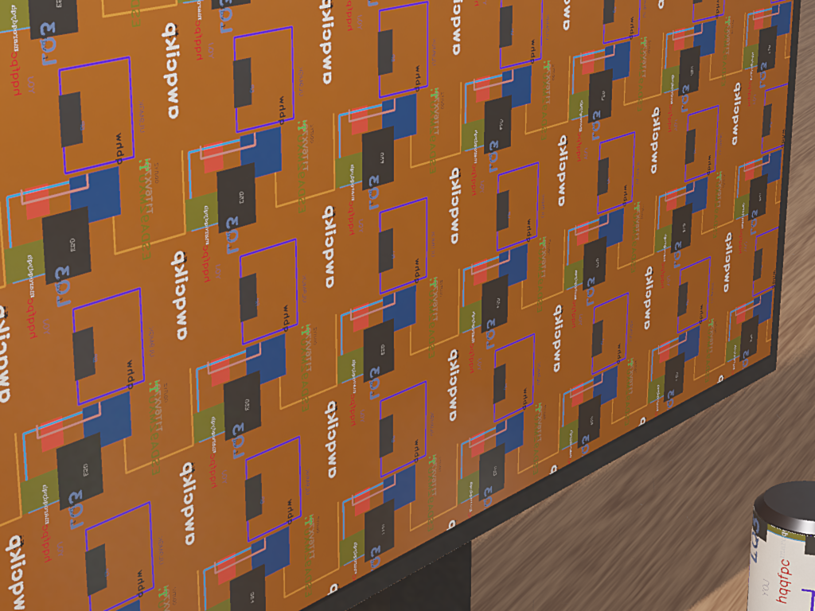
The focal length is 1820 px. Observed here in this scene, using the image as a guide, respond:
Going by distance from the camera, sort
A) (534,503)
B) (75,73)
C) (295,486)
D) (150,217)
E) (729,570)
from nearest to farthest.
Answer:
(75,73), (150,217), (295,486), (534,503), (729,570)

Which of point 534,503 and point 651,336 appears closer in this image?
point 534,503

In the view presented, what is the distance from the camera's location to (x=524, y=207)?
0.736m

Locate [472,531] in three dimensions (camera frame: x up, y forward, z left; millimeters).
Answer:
(-93, 754, -27)

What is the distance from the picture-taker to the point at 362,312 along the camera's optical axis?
66.6cm

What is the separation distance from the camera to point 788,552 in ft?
2.579

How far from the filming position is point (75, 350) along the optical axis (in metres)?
0.558

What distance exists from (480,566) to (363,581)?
35.0cm

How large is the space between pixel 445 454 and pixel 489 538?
36.2 cm

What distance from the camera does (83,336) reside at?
1.834 ft

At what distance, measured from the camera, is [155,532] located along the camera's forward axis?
60.2cm

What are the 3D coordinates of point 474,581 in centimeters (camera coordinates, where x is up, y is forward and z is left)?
(-15.6, 102.3, -3.8)

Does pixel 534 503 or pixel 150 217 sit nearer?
pixel 150 217

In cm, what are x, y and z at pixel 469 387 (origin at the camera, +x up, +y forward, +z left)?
(-3.3, 73.1, -2.5)

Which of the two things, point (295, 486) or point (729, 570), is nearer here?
point (295, 486)

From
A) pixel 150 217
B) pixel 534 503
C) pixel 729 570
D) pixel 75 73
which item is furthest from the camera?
pixel 729 570

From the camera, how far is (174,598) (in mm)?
616

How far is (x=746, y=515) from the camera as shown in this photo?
1.110 m

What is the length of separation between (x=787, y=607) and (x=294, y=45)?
1.151 ft

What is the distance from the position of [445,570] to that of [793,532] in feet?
0.499

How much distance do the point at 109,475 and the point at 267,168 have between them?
0.115m

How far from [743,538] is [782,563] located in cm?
29.3

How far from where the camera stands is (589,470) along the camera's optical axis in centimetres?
82.0
